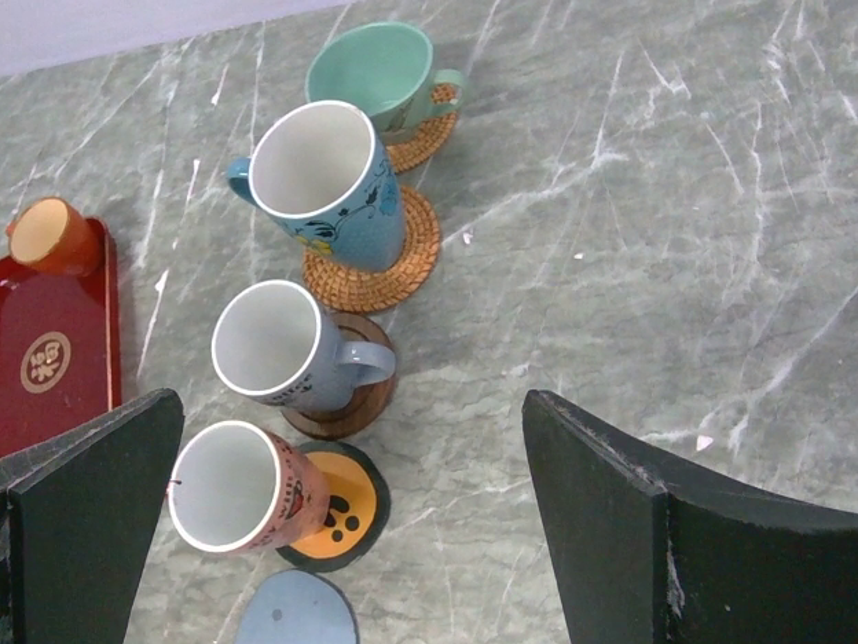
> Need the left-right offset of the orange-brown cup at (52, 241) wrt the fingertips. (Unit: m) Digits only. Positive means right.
-0.26
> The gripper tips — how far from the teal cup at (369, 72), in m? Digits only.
0.36
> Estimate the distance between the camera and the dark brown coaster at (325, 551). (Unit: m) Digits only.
0.37
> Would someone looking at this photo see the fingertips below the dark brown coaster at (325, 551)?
no
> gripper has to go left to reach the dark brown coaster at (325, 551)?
yes
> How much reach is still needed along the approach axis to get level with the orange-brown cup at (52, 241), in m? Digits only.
0.29
